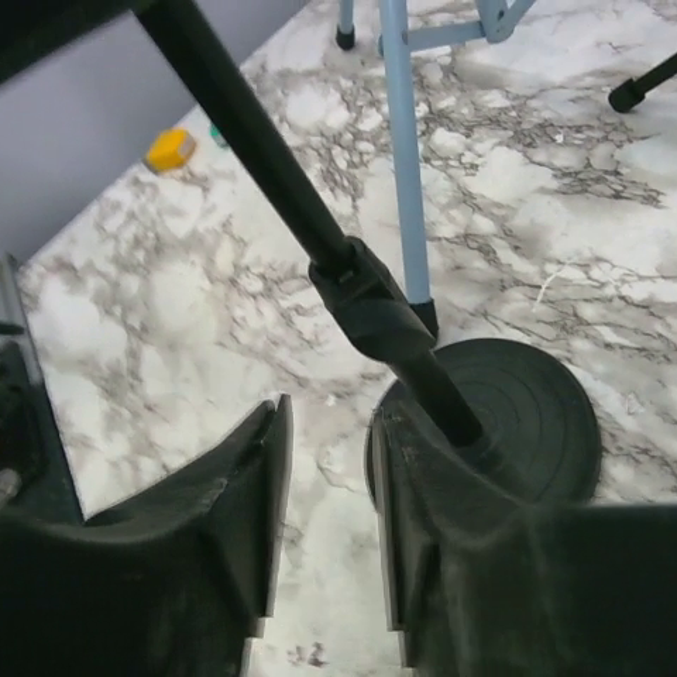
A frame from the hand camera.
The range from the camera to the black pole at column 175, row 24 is 4.1 inches.
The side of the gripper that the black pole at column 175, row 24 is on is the left.
